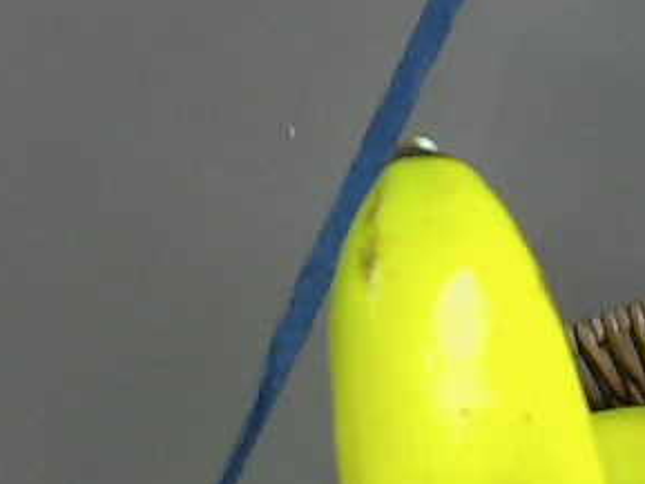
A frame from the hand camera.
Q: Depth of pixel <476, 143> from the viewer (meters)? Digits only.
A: 0.29
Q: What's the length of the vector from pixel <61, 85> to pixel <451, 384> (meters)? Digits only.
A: 0.25
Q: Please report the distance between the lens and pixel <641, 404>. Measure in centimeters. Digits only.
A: 24
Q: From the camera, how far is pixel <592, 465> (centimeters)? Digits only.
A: 12
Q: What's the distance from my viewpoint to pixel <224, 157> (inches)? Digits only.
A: 13
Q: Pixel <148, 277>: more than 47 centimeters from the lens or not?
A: no
